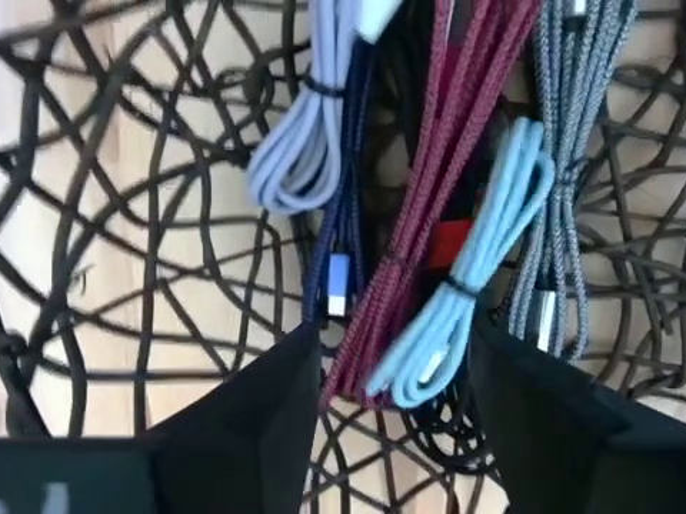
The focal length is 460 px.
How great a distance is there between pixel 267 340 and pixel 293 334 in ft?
0.432

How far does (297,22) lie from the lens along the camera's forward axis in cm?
18.3

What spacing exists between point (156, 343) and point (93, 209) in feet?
0.233

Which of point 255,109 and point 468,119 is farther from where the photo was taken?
point 255,109

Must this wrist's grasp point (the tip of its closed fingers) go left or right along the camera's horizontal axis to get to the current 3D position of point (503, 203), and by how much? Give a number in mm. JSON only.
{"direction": "right", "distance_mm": 41}

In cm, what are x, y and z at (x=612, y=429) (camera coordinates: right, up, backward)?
(3.5, -2.3, -6.0)

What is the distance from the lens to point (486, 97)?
0.449 feet

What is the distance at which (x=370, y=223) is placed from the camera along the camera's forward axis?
0.191m

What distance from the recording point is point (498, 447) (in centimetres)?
9.1

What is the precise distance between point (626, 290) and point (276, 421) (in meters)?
0.181

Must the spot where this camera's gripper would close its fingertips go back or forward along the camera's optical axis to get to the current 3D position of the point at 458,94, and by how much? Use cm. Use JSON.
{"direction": "forward", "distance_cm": 2.7}

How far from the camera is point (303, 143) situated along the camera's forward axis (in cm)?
15.9

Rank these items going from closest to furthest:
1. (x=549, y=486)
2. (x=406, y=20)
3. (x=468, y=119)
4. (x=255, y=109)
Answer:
(x=549, y=486) < (x=468, y=119) < (x=406, y=20) < (x=255, y=109)

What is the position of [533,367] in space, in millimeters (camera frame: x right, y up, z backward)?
(33, -19, -80)

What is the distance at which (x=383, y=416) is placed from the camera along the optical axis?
203 millimetres

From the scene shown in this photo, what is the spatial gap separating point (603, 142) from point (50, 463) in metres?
0.199

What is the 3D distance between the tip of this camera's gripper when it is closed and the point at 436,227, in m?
0.065

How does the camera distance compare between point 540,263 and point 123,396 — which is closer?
point 540,263

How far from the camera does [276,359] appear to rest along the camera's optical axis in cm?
8.4

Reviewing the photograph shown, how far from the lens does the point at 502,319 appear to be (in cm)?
18.4

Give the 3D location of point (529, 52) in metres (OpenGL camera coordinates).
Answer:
(0.066, 0.073, -0.164)

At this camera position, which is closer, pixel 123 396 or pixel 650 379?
pixel 650 379

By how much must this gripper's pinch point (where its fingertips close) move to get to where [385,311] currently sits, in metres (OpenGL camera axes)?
(0.003, -0.001, -0.066)

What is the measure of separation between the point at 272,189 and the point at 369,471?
0.141 m

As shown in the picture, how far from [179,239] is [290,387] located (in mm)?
163

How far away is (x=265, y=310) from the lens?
21.3 centimetres

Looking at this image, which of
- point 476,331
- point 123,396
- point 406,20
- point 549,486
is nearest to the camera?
point 549,486
